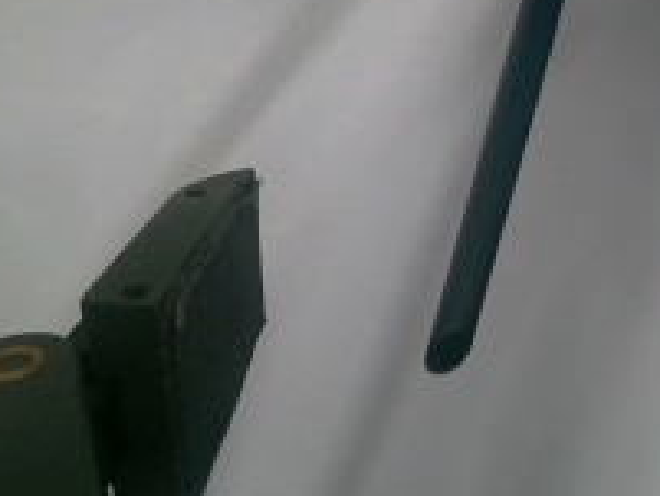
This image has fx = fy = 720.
camera depth of the spot at pixel [247, 8] (cm) ... 18
the spot at pixel [412, 205] distance from lens (cm) ... 18
the spot at pixel [123, 202] distance from viewpoint (cm) ... 15
shallower of the spot at pixel [129, 11] and the spot at pixel [21, 389] ... spot at pixel [21, 389]
the spot at pixel [215, 270] vs the spot at pixel [556, 57] closest ... spot at pixel [215, 270]
3D dist the spot at pixel [412, 205] to the spot at pixel [215, 270] (cm) ... 10
